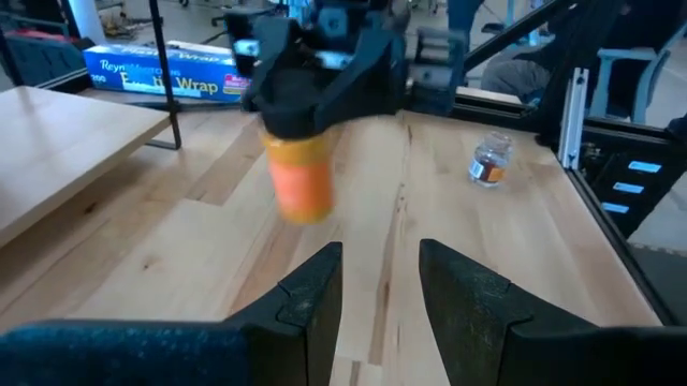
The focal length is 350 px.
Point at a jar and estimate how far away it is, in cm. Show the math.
Position in the image: (490, 160)
Endpoints: (481, 184), (500, 133)
Apparent size = sqrt((500 - 481)**2 + (184 - 133)**2) = 54 px
Actual size ~ 6.5 cm
Distance = focal length * actual size / apparent size = 350 * 6.5 / 54 = 42.1 cm
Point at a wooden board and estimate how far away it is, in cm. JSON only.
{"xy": [179, 247], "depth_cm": 30.2}
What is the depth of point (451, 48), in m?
0.23
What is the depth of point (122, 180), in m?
0.36
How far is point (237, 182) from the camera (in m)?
0.39
